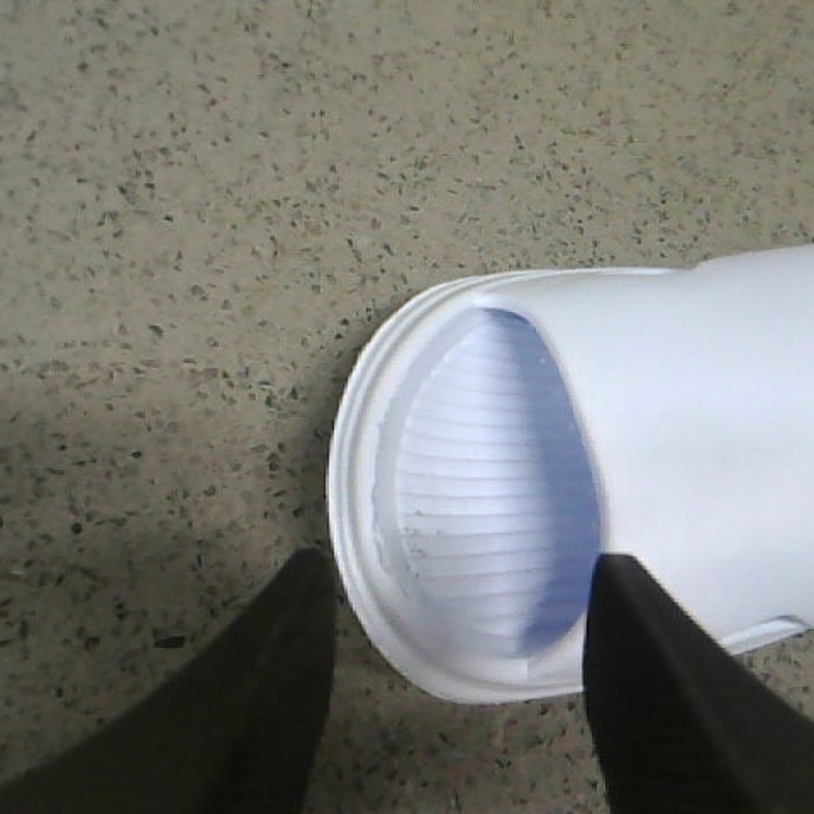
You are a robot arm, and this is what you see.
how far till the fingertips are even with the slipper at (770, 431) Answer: 0.064 m
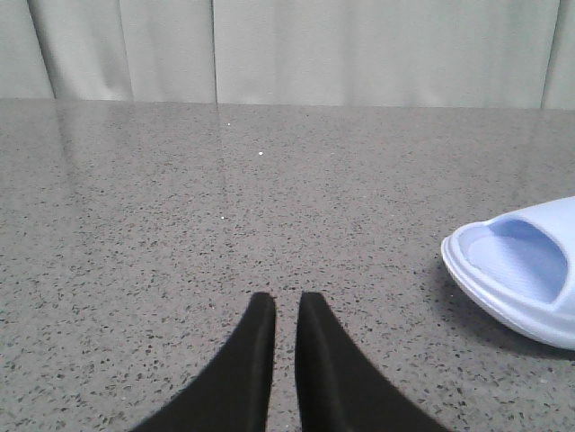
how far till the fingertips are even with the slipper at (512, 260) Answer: 0.117 m
